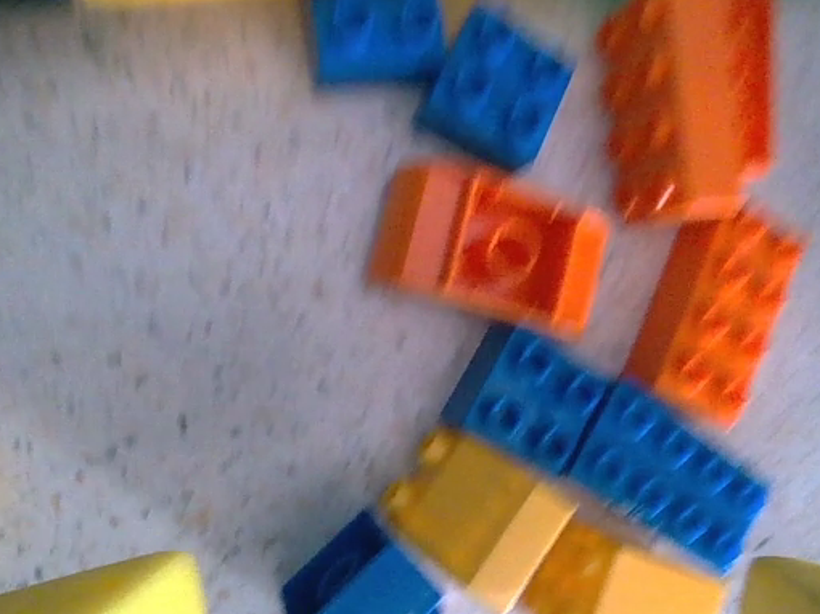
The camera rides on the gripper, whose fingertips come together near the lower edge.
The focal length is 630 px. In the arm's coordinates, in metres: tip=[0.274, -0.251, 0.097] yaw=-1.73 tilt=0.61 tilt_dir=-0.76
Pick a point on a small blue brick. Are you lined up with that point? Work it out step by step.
Small blue brick: at (357, 600)
Going straight down, the gripper lands at: (360, 489)
Offset right in the picture ~ -0.007 m
Offset up in the picture ~ -0.018 m
Picture right, in the arm's axes = (cos(yaw), sin(yaw)) = (cos(-1.73), sin(-1.73)) = (-0.159, -0.987)
Picture up, in the arm's axes = (-sin(yaw), cos(yaw)) = (0.987, -0.159)
Move = offset right * picture right + offset up * picture up = -0.007 * (-0.159, -0.987) + (-0.018) * (0.987, -0.159) = (-0.017, 0.010) m
Target = tip + move = (0.274, -0.251) + (-0.017, 0.010) = (0.257, -0.241) m
Length of the move = sqrt((-0.017)**2 + 0.010**2) = 0.01972 m
Lined up (within 0.02 m)? 0.01972 < 0.02, so yes
